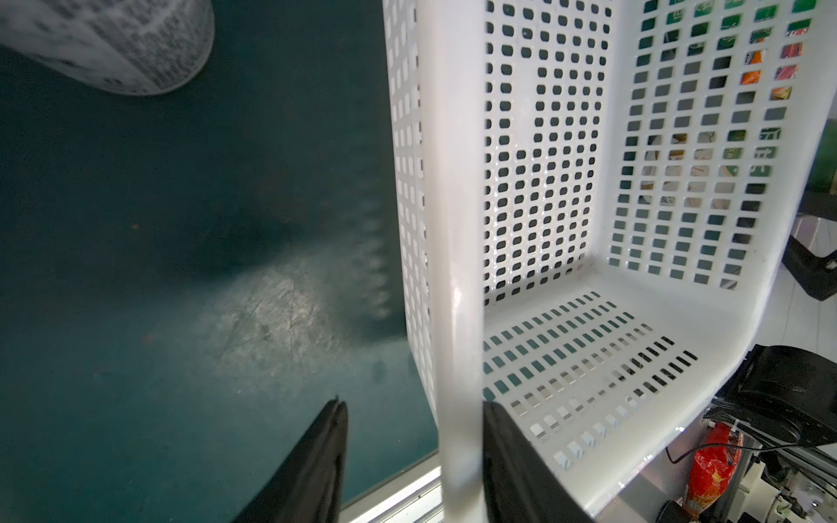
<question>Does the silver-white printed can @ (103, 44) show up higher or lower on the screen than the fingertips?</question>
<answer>Higher</answer>
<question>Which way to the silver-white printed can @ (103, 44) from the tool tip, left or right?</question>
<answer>Left</answer>
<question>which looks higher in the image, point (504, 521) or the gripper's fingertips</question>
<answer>The gripper's fingertips</answer>
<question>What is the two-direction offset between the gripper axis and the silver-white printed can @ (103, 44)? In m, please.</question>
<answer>0.074 m left, then 0.098 m up</answer>
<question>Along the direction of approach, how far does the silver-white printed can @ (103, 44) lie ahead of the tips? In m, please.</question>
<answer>0.021 m</answer>
